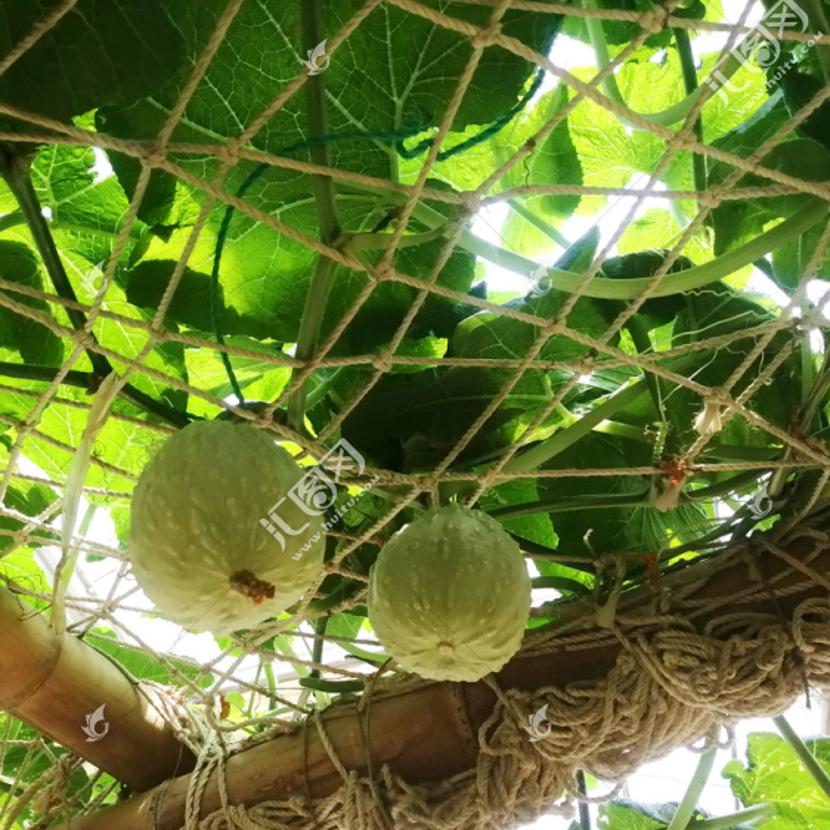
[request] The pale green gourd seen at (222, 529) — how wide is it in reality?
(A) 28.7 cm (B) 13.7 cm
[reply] (B)
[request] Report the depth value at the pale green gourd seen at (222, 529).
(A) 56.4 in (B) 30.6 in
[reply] (B)
